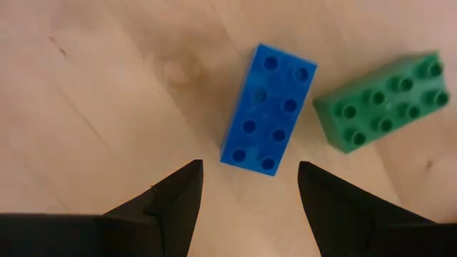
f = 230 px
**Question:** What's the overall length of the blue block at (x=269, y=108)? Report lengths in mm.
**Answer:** 63

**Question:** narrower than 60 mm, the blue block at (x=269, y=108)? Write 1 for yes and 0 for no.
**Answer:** 1

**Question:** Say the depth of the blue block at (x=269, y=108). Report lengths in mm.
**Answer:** 121

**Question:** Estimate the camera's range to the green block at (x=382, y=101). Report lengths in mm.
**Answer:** 127

